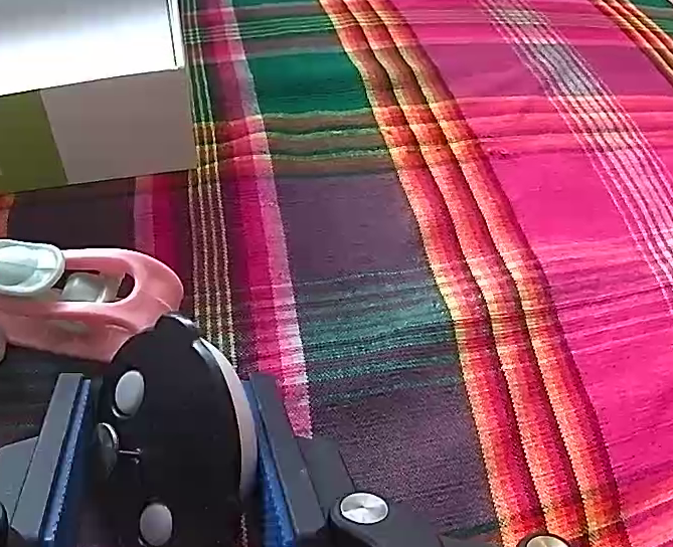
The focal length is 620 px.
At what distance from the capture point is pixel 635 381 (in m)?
0.14

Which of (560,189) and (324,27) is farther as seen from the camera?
(324,27)

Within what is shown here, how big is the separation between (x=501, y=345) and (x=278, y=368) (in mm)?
54

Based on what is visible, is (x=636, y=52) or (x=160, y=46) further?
(x=636, y=52)

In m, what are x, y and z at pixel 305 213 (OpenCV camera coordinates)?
(-0.008, -0.016, 0.167)

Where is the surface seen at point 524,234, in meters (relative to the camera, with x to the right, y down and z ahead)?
(0.054, -0.010, 0.169)

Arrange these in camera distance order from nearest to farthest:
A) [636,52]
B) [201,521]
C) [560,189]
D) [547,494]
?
1. [201,521]
2. [547,494]
3. [560,189]
4. [636,52]

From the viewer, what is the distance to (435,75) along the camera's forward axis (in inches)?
8.33

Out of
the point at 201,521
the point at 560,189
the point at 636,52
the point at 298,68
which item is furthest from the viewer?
the point at 636,52

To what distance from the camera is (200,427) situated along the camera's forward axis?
95 millimetres

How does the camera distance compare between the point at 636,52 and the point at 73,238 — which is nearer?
the point at 73,238

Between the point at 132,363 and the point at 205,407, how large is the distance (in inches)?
0.79

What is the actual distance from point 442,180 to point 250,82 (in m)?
0.07

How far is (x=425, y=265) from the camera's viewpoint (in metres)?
0.16

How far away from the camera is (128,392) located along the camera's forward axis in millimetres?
105

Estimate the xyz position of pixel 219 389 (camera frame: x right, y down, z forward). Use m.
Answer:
(-0.018, 0.019, 0.097)

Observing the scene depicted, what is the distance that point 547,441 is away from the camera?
0.13m

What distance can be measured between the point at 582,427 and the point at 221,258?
0.10 meters

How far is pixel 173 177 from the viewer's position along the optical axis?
0.558 feet

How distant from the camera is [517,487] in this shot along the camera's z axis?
0.412ft

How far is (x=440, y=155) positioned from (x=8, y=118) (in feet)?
0.41

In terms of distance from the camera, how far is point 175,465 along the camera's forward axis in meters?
0.10

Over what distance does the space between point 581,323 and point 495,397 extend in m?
0.04
